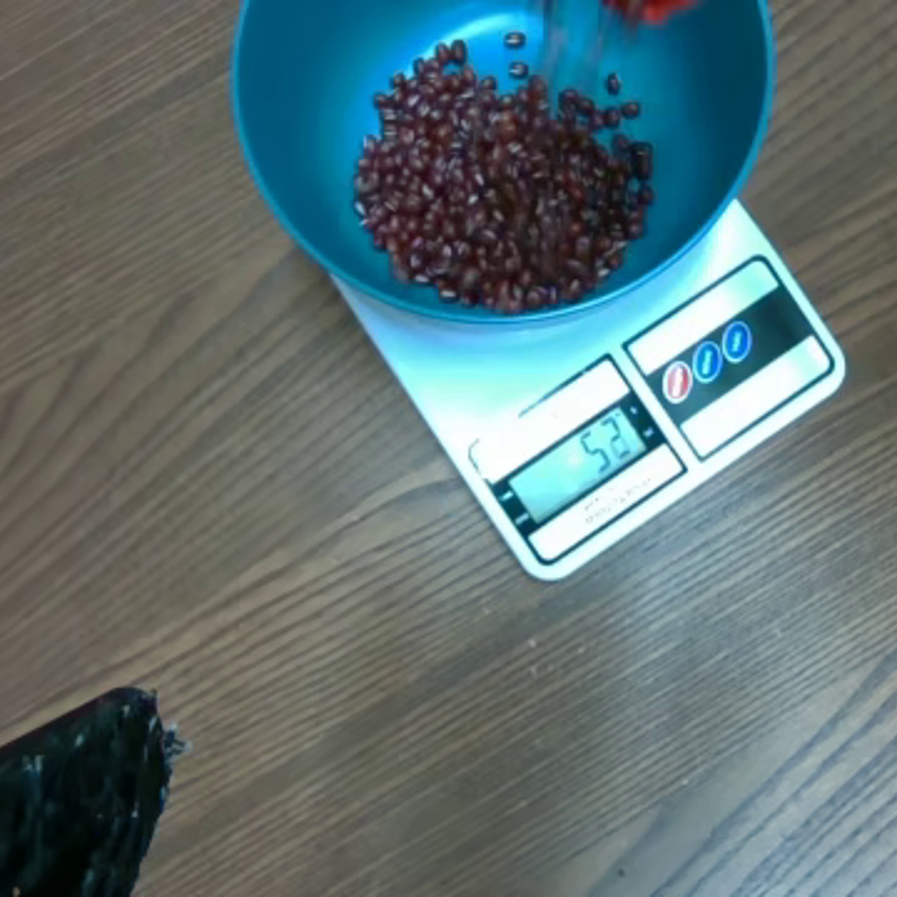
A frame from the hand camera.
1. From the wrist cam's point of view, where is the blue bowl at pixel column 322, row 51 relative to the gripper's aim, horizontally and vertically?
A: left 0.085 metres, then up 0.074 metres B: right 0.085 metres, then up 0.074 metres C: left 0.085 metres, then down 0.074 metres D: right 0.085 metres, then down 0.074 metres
A
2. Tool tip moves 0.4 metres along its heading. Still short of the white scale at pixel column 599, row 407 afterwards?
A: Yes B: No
B
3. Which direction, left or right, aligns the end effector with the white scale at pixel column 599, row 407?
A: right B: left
A
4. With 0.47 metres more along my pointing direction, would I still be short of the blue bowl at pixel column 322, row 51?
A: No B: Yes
A
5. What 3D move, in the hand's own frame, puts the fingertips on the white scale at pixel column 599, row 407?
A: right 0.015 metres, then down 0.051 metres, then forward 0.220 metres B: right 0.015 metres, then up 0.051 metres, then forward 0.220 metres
A
